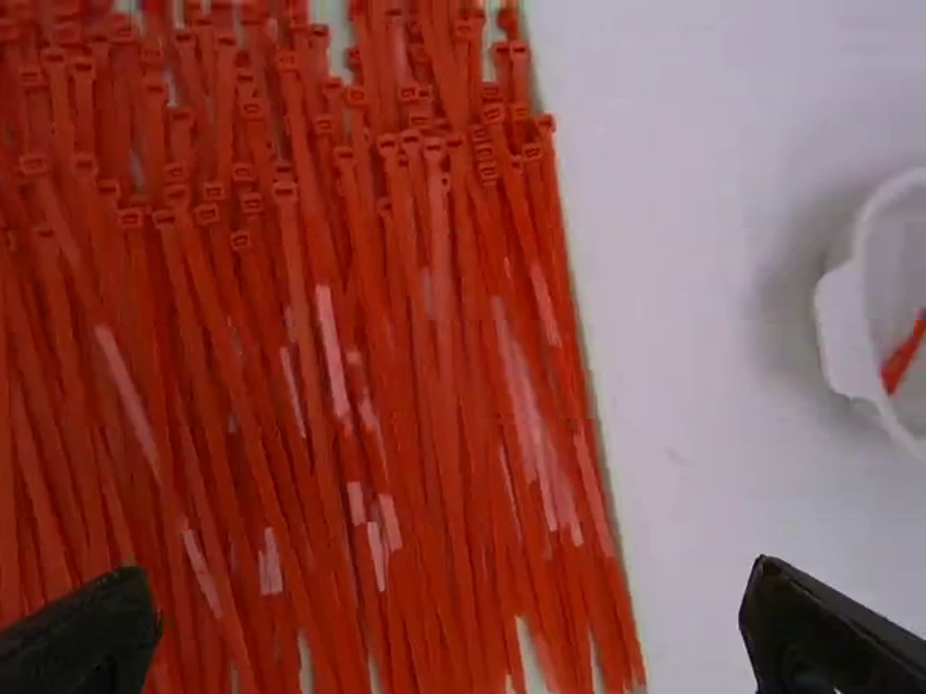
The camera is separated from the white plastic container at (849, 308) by 0.270 m.
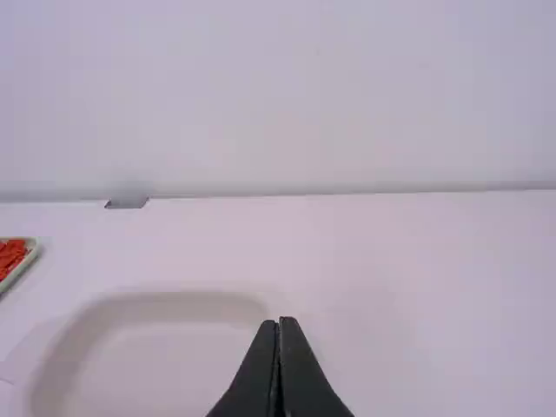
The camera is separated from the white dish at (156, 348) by 0.313 m.
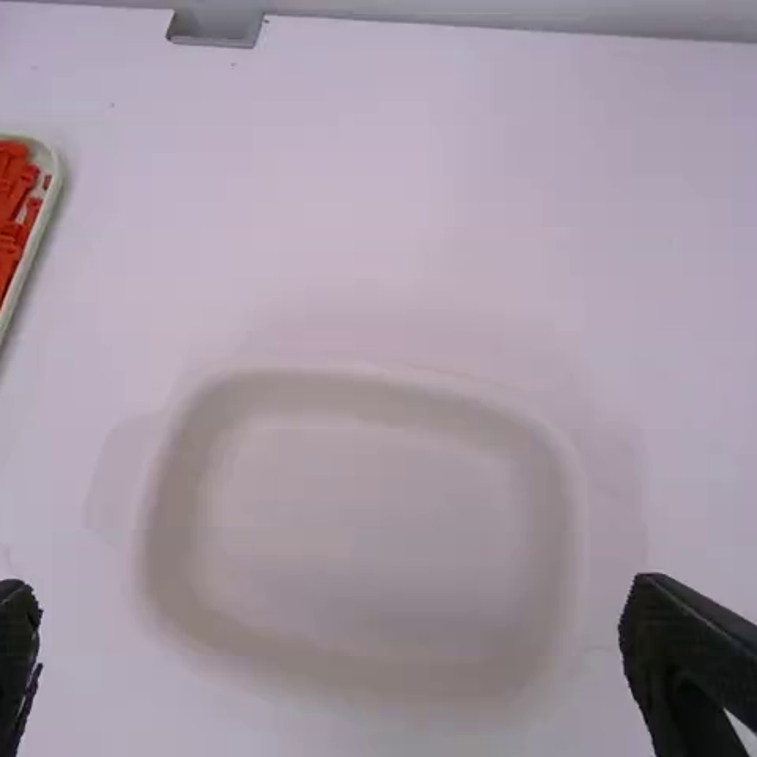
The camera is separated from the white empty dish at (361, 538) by 0.296 m.
